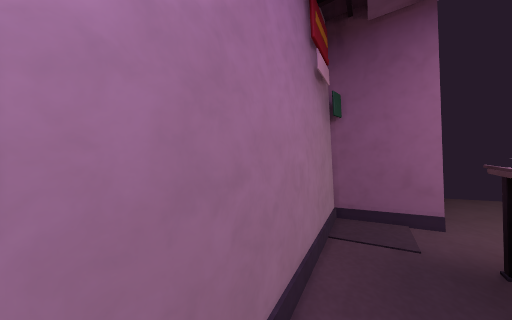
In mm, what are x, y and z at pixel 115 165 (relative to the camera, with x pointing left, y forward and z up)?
(329, 434, -13)

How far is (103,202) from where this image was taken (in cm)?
41.2

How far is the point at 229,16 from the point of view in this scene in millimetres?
824

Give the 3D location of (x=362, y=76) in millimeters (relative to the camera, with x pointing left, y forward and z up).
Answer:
(-1503, 2613, 1178)

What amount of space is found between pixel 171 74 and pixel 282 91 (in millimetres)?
891

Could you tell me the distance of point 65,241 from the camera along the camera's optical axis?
0.359 meters

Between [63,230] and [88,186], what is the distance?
89mm

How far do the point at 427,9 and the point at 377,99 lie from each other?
1104mm

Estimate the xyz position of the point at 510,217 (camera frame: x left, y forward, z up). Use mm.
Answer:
(-1902, 1384, -430)

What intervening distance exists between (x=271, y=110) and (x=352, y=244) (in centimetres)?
185.6

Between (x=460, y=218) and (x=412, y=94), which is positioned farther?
(x=460, y=218)

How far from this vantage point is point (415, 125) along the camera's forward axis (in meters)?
2.344

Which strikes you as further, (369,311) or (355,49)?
(355,49)

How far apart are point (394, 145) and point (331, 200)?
110.8 cm

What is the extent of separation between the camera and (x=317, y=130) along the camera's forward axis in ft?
7.059

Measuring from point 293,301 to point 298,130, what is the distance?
125.3 centimetres

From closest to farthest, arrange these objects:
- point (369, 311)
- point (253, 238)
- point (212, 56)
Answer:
1. point (212, 56)
2. point (253, 238)
3. point (369, 311)

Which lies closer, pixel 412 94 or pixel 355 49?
pixel 412 94

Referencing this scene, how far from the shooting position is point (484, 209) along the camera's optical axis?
9.536ft

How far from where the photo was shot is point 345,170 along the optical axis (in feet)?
9.162

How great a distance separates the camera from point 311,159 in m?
1.884

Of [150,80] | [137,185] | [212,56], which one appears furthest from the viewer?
[212,56]

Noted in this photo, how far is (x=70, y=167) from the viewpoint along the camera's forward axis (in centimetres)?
36.9
